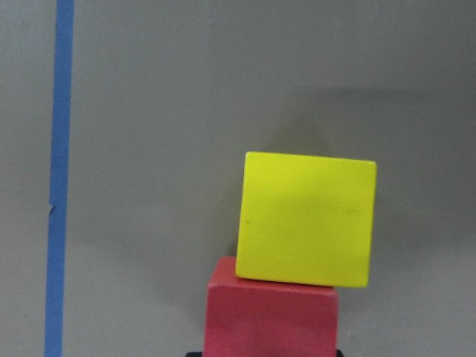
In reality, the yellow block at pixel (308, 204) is 5.1 centimetres wide.
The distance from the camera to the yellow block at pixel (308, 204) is 13.6 centimetres.
